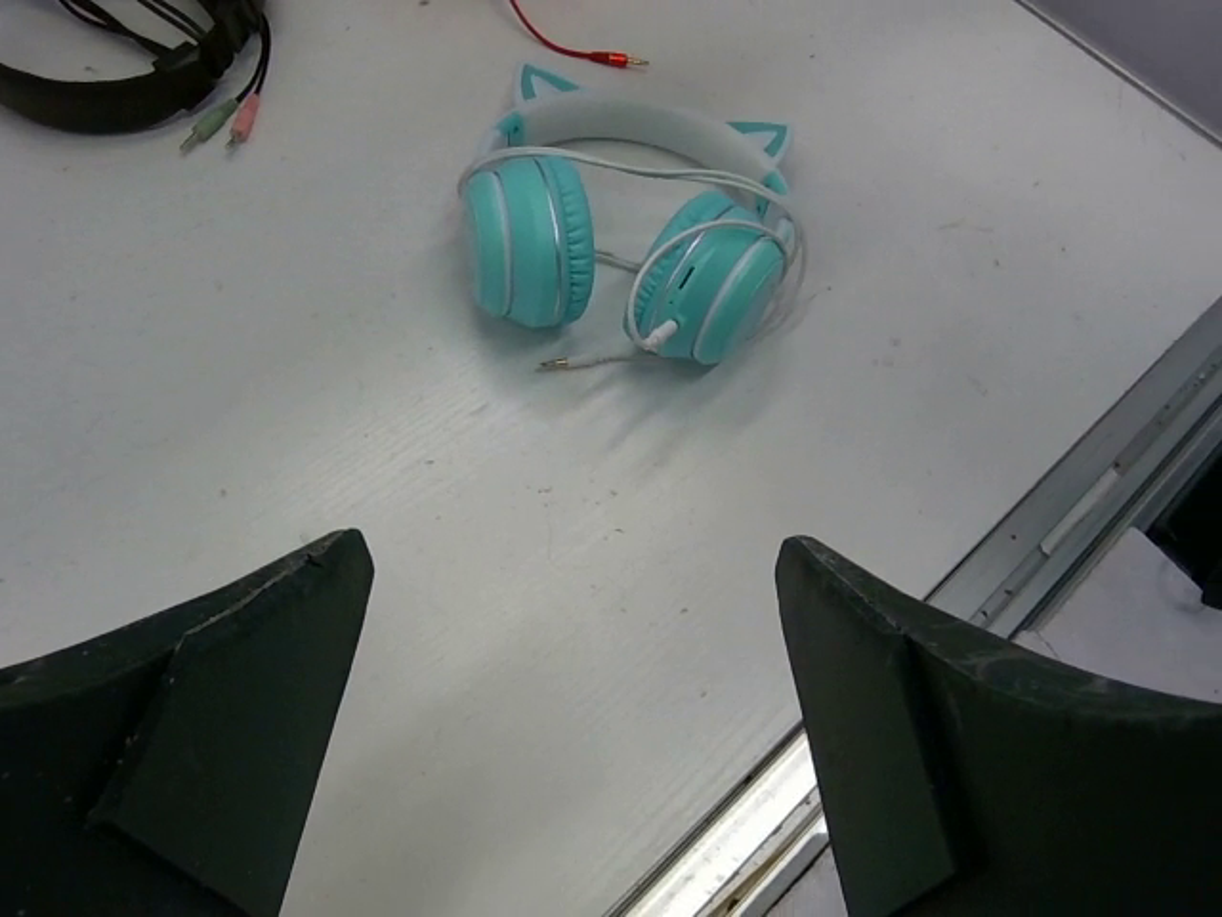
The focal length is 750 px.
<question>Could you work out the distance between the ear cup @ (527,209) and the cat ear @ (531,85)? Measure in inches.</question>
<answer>About 6.3 in.</answer>
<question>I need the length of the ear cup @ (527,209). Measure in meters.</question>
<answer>About 0.078 m.</answer>
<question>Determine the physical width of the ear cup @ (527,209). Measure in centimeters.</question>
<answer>About 5.5 cm.</answer>
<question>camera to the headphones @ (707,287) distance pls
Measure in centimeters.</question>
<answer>About 33.6 cm.</answer>
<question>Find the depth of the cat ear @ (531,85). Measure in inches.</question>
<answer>About 17.6 in.</answer>
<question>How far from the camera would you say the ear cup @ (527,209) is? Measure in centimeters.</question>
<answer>About 33.6 cm.</answer>
